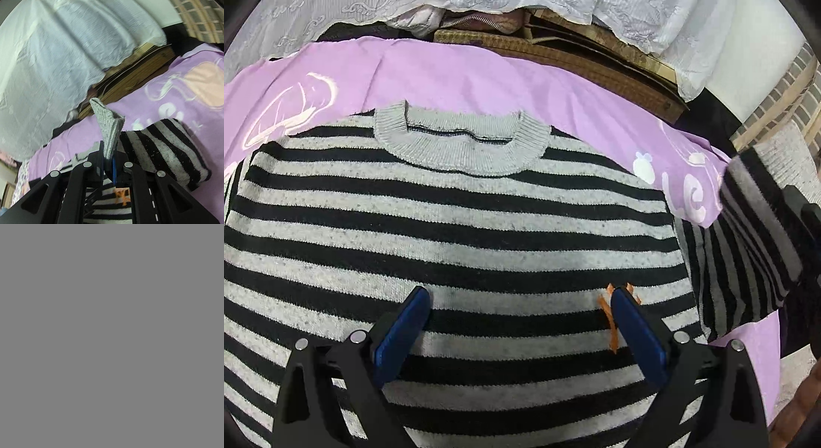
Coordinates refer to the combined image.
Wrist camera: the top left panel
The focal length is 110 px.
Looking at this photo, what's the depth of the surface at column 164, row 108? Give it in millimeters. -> 238 millimeters
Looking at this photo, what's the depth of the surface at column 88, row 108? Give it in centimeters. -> 61.6 centimeters
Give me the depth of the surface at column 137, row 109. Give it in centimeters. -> 30.5 centimeters
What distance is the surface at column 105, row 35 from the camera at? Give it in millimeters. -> 425 millimeters
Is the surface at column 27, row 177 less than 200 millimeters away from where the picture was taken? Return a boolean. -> false
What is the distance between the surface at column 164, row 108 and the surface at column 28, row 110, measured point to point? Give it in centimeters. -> 81.5 centimeters
